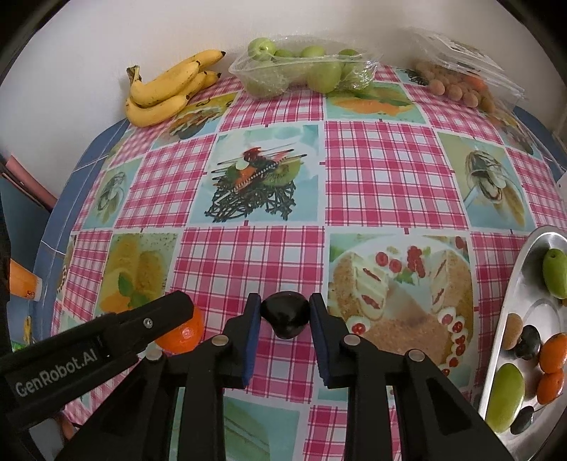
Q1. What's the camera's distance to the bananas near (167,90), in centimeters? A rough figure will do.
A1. about 25 cm

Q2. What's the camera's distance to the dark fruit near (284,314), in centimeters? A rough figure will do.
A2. about 11 cm

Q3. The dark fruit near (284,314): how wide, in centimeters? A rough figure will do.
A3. about 2 cm

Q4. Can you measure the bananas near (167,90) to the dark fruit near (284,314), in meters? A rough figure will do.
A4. about 0.37 m

